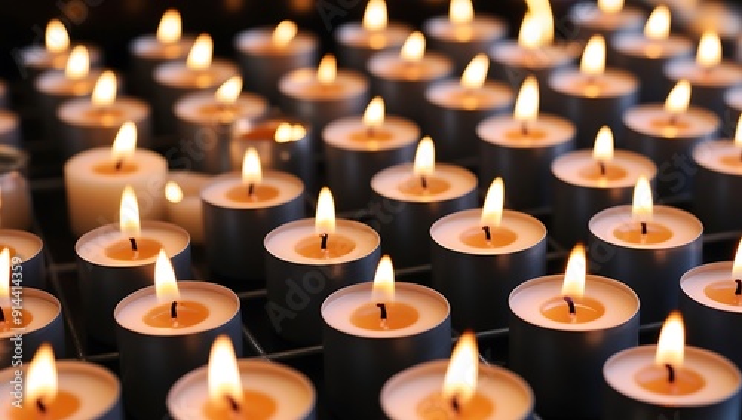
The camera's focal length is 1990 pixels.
> For this image, determine the depth of the tea light candle at [123, 263].
25 inches
> How much more distant than the candle flame at [462, 371] is the blurred background candle at [524, 149]?
6 inches
> Depth order question: does the lit candle at [315, 267] come after the spot at [487, 45] going away from the camera?
no
> Determine whether the spot at [488, 0] is positioned at a distance of less than 50 inches from the camera.
yes
> Straight-line distance, the candle flame at [462, 371] to the blurred background candle at [524, 149]?
7 inches
> Could you check if the spot at [230, 264] is closer to the camera than 40 inches?
yes
> Range to the spot at [217, 106]?
31 inches
